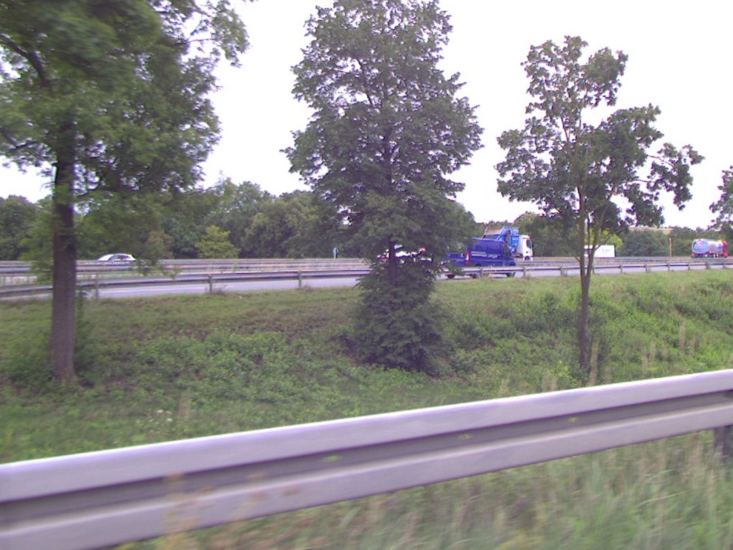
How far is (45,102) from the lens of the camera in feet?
45.8

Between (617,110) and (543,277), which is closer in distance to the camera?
(617,110)

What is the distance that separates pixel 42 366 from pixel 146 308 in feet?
19.0

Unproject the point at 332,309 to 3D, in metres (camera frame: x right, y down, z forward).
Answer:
(-1.21, 1.20, 26.45)

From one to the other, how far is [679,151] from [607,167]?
13.5 ft

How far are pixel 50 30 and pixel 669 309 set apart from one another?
130ft

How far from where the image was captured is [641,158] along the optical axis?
25.7m

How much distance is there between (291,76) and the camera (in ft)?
73.4

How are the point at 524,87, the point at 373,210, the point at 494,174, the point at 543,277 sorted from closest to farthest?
the point at 373,210, the point at 524,87, the point at 494,174, the point at 543,277

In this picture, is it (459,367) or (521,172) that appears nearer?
(459,367)

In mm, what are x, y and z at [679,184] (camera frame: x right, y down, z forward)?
(11560, -3198, 26408)

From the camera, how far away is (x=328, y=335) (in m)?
24.5

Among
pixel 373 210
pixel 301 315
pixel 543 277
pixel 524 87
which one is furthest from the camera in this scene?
pixel 543 277

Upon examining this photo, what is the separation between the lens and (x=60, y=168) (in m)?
16.6

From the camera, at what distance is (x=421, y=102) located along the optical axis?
79.2ft

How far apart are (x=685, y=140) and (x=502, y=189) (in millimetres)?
6903

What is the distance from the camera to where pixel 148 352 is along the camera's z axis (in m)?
19.6

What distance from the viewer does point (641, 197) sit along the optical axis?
2669 cm

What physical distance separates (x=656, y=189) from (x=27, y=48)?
24091 mm

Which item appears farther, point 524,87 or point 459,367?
point 524,87

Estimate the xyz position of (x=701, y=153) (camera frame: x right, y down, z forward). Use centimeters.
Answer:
(1181, -411, 2512)

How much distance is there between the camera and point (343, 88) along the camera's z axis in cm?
2201

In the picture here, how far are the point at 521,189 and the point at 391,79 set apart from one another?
7.16 m
